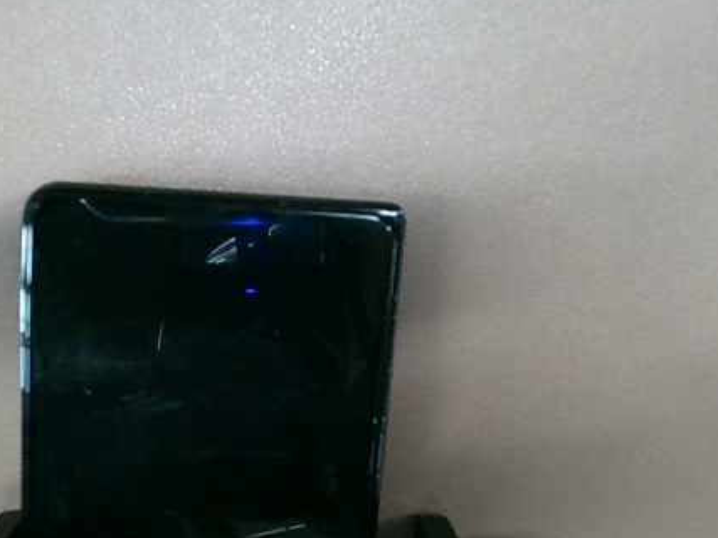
The small dark phone seen at [209, 333] — depth?
~0.116m
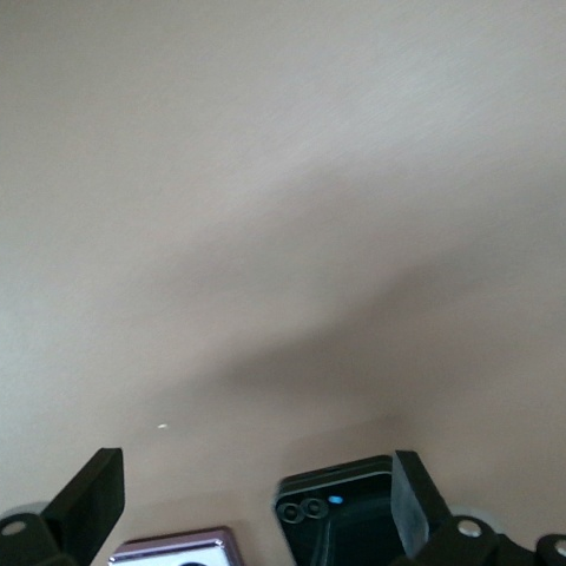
The small dark phone seen at [333, 512] — depth?
~0.241m
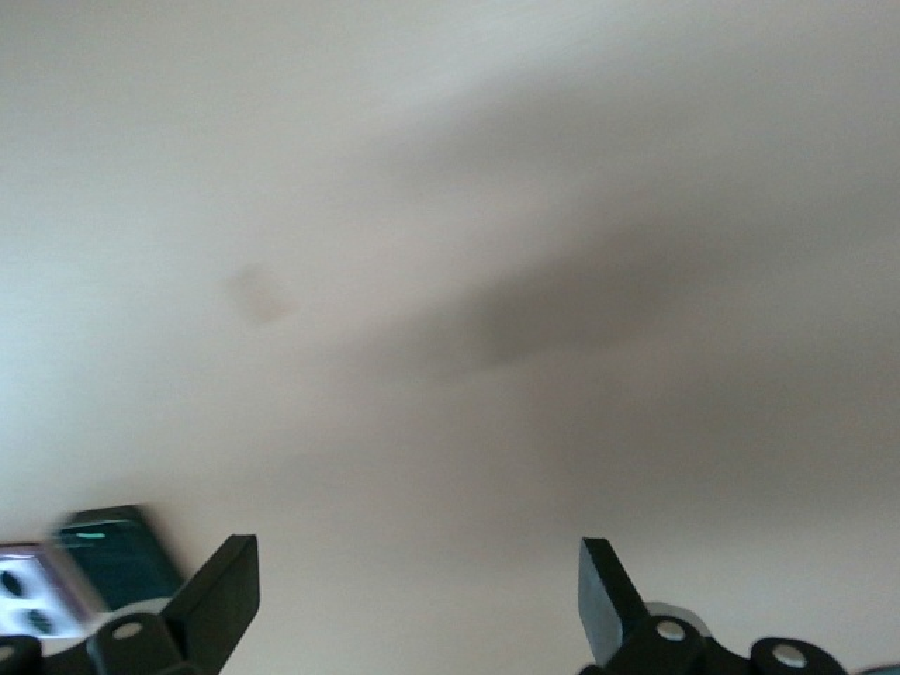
The small dark phone seen at [114, 544] — depth?
~0.368m
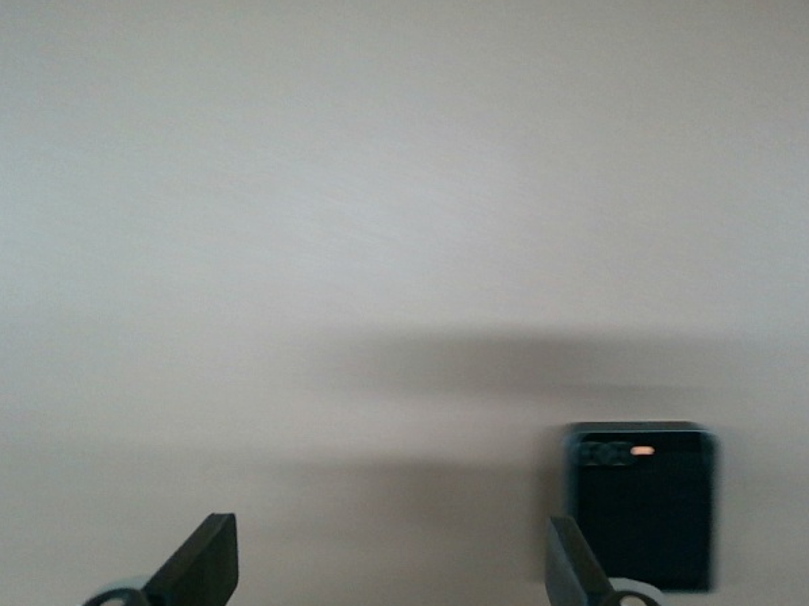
The small dark phone seen at [640, 478] — depth?
~0.243m
